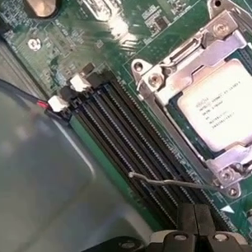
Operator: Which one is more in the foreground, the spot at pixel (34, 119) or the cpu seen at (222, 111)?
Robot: the cpu seen at (222, 111)
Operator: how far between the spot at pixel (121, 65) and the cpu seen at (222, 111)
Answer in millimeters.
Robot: 67 millimeters
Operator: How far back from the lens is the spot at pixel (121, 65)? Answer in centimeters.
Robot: 19.8 centimeters
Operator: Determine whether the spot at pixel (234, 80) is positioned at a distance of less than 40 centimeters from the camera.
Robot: yes
